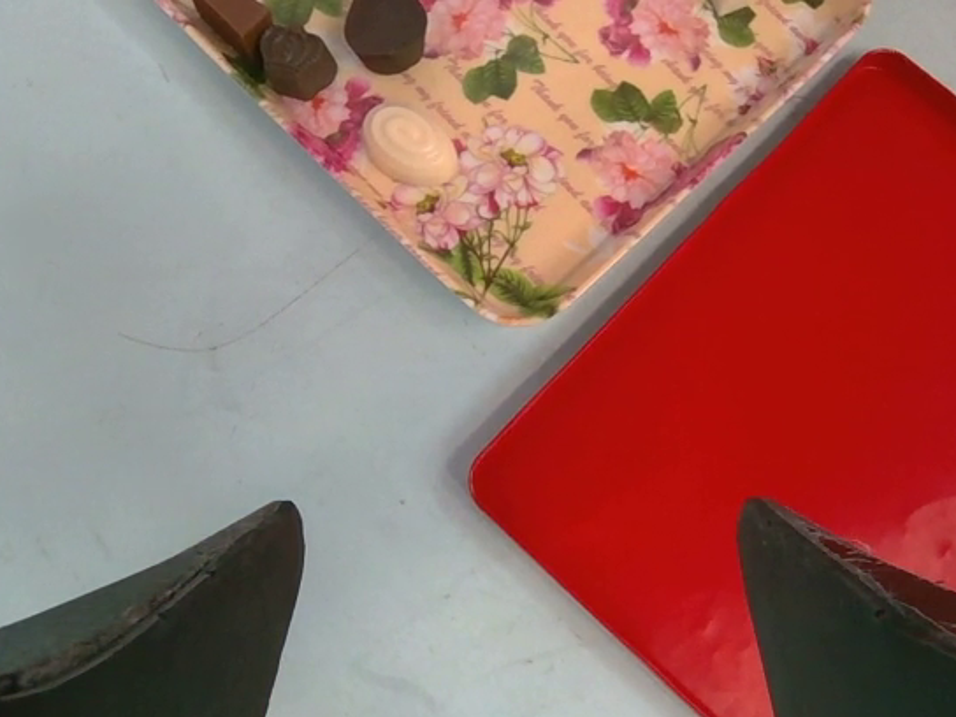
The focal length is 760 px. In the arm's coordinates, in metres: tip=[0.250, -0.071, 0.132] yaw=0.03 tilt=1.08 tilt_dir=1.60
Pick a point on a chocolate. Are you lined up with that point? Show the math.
Chocolate: at (383, 44)
Going straight down, the gripper lands at: (518, 539)
Offset right in the image ≈ -0.052 m
Offset up in the image ≈ 0.188 m
Image right, in the arm's axes = (cos(yaw), sin(yaw)) = (cos(0.03), sin(0.03)) = (1.000, 0.030)
Image up, in the arm's axes = (-sin(yaw), cos(yaw)) = (-0.030, 1.000)
Move = offset right · image right + offset up · image up = -0.052 · (1.000, 0.030) + 0.188 · (-0.030, 1.000) = (-0.058, 0.186) m
New position = tip + move = (0.250, -0.071) + (-0.058, 0.186) = (0.192, 0.115) m
Distance to move = √((-0.058)² + 0.186²) = 0.195 m
Lined up (within 0.02 m)? 0.195 ≥ 0.02, so no
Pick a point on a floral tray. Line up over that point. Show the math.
Floral tray: at (594, 97)
Going straight down, the gripper lands at: (518, 539)
Offset right in the image ≈ 0.030 m
Offset up in the image ≈ 0.174 m
Image right, in the arm's axes = (cos(yaw), sin(yaw)) = (cos(0.03), sin(0.03)) = (1.000, 0.030)
Image up, in the arm's axes = (-sin(yaw), cos(yaw)) = (-0.030, 1.000)
Move = offset right · image right + offset up · image up = 0.030 · (1.000, 0.030) + 0.174 · (-0.030, 1.000) = (0.025, 0.175) m
New position = tip + move = (0.250, -0.071) + (0.025, 0.175) = (0.275, 0.104) m
Distance to move = √(0.025² + 0.175²) = 0.177 m
Lined up to begin with (within 0.02 m)? 0.177 ≥ 0.02, so no
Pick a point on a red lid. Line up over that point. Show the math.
Red lid: at (905, 355)
Going straight down, the gripper lands at: (518, 539)
Offset right in the image ≈ 0.148 m
Offset up in the image ≈ 0.069 m
Image right, in the arm's axes = (cos(yaw), sin(yaw)) = (cos(0.03), sin(0.03)) = (1.000, 0.030)
Image up, in the arm's axes = (-sin(yaw), cos(yaw)) = (-0.030, 1.000)
Move = offset right · image right + offset up · image up = 0.148 · (1.000, 0.030) + 0.069 · (-0.030, 1.000) = (0.146, 0.073) m
New position = tip + move = (0.250, -0.071) + (0.146, 0.073) = (0.396, 0.002) m
Distance to move = √(0.146² + 0.073²) = 0.163 m
Lined up to begin with (within 0.02 m)? 0.163 ≥ 0.02, so no
